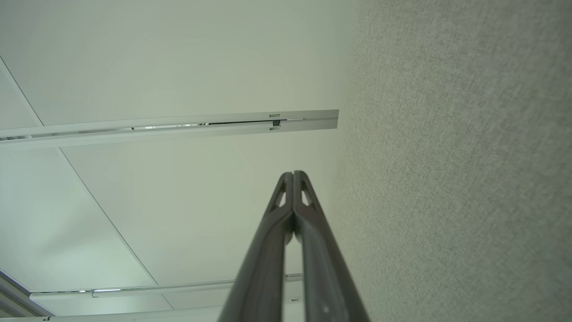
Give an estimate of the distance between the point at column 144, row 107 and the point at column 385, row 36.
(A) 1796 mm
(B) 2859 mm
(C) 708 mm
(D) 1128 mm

C

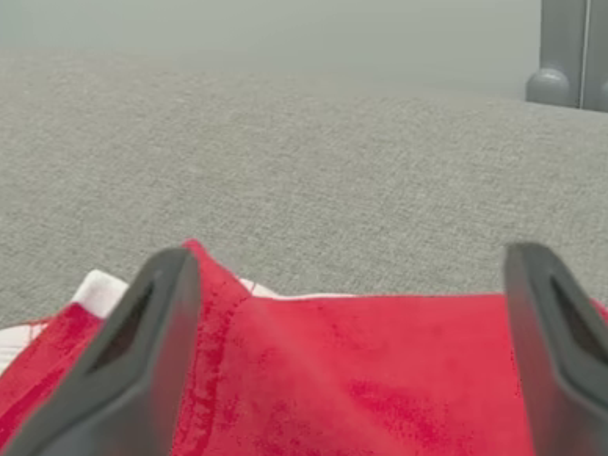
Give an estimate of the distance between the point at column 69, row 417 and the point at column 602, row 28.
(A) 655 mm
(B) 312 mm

A

